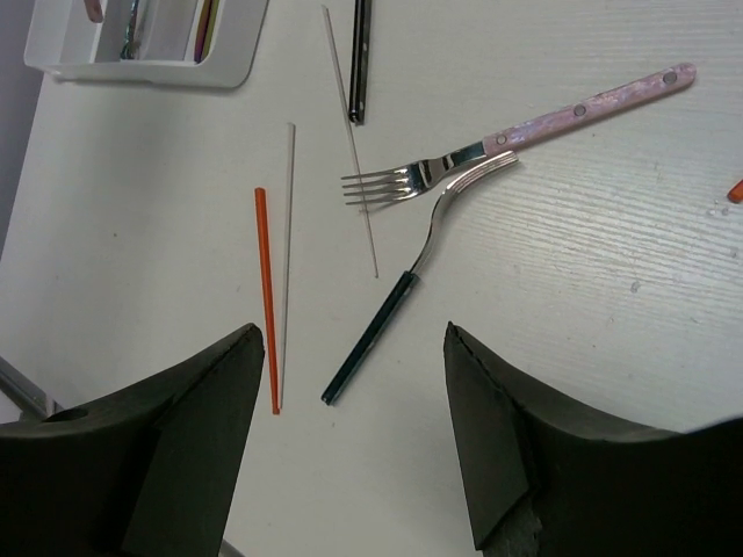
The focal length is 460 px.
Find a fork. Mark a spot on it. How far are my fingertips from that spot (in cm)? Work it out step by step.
Where the fingertips would meet: at (352, 336), depth ≈ 14.9 cm
Fork: at (406, 182), depth ≈ 32.1 cm
Forward = object depth - fingertip depth = 32.1 - 14.9 = 17.2 cm
Right of the fingertips ≈ 3.1 cm
Down from the fingertips ≈ -8.9 cm
Total distance = √(forward² + right² + down²) = √(17.2² + 3.1² + (-8.9)²) = 19.6 cm
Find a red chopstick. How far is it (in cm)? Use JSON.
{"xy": [261, 214], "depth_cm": 38.3}
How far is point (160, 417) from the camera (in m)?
0.079
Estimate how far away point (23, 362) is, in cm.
56.9
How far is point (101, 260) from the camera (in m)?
0.502
